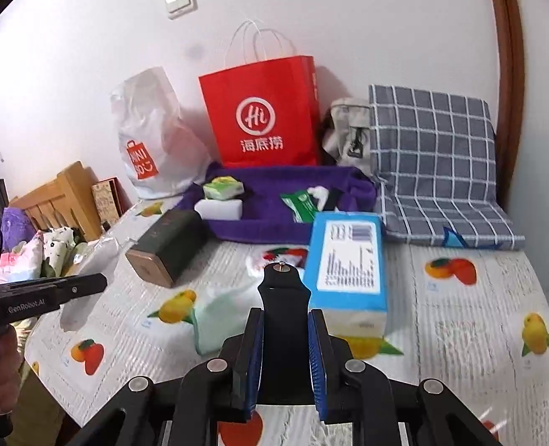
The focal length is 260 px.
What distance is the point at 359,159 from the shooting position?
0.494m

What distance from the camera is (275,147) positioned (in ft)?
1.786

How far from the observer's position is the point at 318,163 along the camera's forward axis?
554mm

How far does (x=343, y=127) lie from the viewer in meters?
0.499

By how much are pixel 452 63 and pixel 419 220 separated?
0.434 meters

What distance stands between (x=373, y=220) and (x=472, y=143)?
300 millimetres

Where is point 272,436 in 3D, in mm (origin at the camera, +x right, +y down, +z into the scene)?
(-4, 195, 178)

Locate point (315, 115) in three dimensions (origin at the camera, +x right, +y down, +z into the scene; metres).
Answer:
(0.086, -0.234, 0.522)

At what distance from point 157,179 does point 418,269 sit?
57.4 centimetres

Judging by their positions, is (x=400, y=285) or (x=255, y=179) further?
(x=255, y=179)

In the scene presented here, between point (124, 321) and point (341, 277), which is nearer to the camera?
point (341, 277)

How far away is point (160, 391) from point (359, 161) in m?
0.514

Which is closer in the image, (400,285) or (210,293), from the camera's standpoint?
(400,285)

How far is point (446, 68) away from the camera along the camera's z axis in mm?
430

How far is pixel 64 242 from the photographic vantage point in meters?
0.948

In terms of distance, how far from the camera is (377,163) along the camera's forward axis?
1.398 feet

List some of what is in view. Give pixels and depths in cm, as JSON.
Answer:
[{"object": "black mount", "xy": [283, 301], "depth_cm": 11.9}, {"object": "table", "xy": [468, 343], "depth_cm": 20.5}]

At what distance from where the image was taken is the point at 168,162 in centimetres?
54.6
